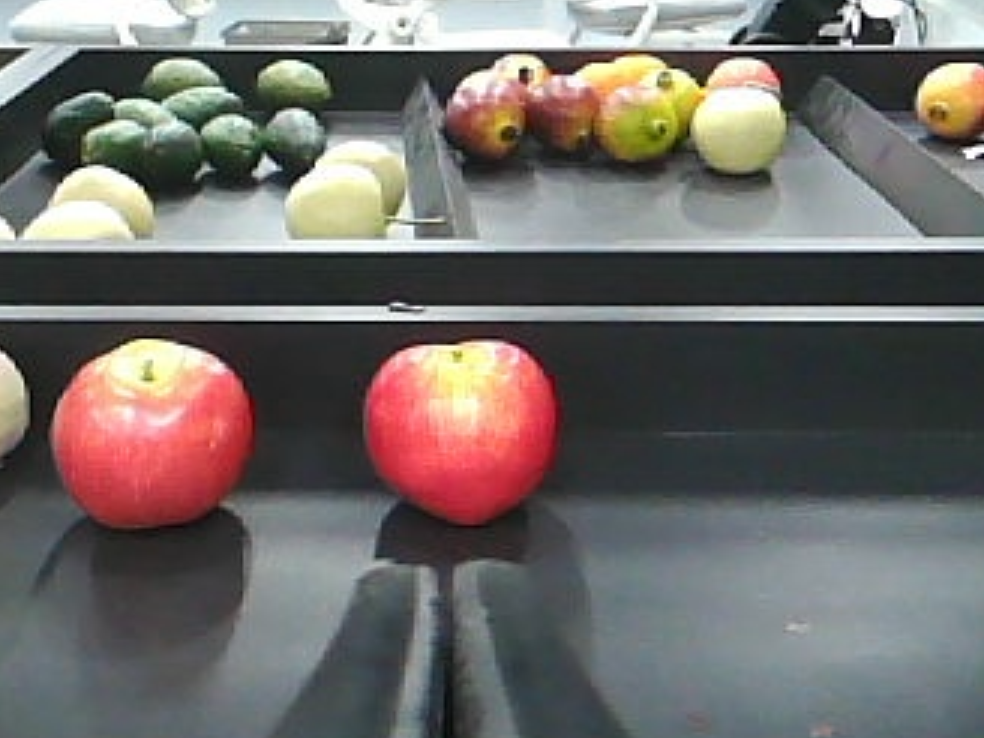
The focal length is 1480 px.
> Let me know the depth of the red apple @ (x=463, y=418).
Approximately 72.1 centimetres
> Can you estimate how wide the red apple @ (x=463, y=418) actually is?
Approximately 9.5 centimetres
